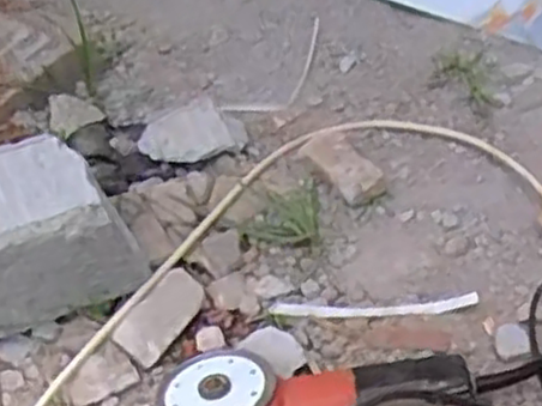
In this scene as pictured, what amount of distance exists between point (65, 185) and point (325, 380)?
11.74 inches

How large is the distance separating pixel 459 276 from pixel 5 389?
0.477 metres

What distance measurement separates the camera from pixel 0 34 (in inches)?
43.83

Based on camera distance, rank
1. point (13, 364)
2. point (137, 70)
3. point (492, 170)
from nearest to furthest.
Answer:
point (13, 364), point (492, 170), point (137, 70)

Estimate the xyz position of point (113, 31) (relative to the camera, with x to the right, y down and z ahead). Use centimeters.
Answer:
(-22.0, -23.9, 122.8)

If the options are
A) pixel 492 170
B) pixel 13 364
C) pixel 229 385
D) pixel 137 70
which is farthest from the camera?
pixel 137 70

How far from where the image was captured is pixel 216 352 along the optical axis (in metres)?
0.867

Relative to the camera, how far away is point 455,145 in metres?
1.065

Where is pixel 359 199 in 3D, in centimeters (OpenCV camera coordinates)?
(9.9, -0.4, 100.7)

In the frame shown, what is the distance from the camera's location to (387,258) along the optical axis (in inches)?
37.81

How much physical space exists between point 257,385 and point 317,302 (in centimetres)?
15.1

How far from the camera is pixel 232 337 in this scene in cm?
90.8

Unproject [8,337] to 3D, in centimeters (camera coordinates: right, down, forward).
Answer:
(-26.5, 13.6, 89.6)

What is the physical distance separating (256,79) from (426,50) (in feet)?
0.758

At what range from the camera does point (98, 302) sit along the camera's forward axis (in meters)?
0.902

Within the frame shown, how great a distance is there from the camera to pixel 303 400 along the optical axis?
79.2cm

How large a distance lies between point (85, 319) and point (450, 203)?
41.9cm

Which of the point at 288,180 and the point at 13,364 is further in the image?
the point at 288,180

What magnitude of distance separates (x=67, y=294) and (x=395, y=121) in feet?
1.523

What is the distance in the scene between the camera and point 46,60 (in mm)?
1108

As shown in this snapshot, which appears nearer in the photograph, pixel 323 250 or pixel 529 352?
pixel 529 352

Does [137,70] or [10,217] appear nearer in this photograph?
[10,217]

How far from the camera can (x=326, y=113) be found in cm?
112.5
